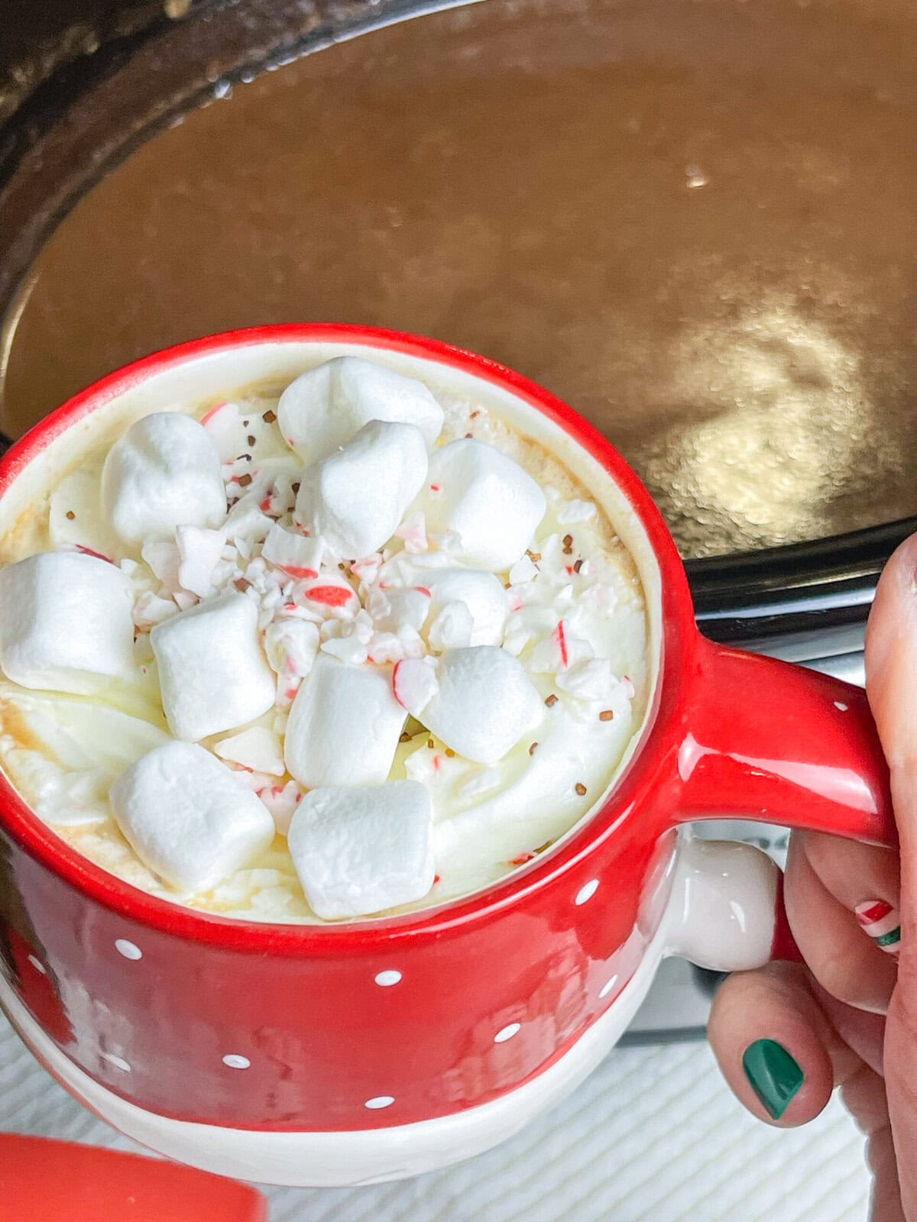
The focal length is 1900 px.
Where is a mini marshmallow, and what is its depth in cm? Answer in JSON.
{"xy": [351, 406], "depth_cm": 22.9}
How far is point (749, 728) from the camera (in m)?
0.214
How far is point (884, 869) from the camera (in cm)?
23.9
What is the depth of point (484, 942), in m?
0.203
